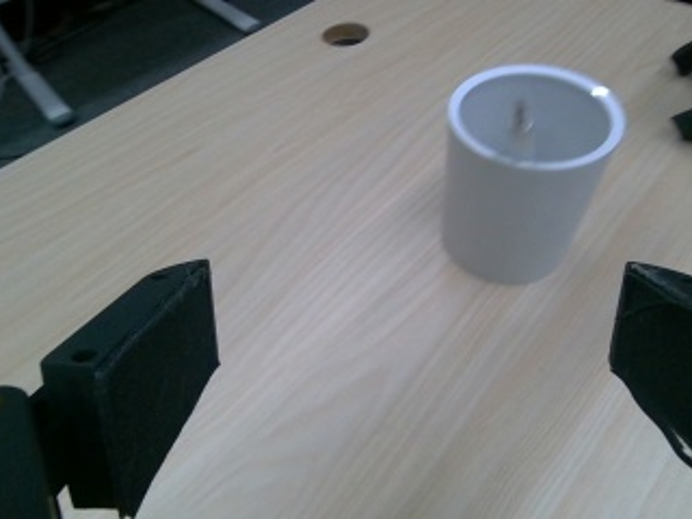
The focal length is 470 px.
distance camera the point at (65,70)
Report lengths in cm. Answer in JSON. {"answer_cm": 169.6}
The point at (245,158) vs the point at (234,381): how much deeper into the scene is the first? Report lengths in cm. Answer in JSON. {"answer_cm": 11.7}
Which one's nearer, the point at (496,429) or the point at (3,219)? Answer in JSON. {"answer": "point at (496,429)"}
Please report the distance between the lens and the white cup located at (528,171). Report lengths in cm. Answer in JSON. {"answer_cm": 21.2}
